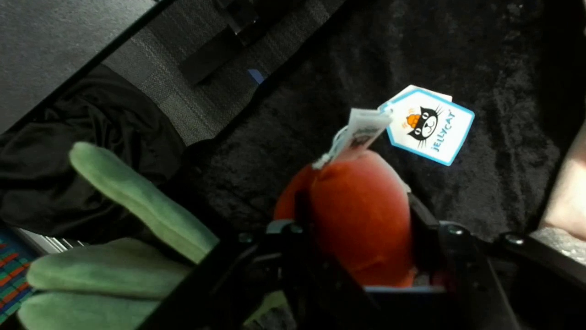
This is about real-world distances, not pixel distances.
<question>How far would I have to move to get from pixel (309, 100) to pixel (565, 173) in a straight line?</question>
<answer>151 mm</answer>
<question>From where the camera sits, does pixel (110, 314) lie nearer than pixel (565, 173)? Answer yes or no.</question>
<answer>Yes.</answer>
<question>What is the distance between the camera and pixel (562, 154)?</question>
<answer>Maybe 192 mm.</answer>
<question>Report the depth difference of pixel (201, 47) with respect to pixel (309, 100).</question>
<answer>Pixel (201, 47) is farther by 772 mm.</answer>
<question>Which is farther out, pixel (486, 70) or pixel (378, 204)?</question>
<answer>pixel (486, 70)</answer>
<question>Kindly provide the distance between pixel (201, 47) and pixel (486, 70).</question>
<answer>902 mm</answer>
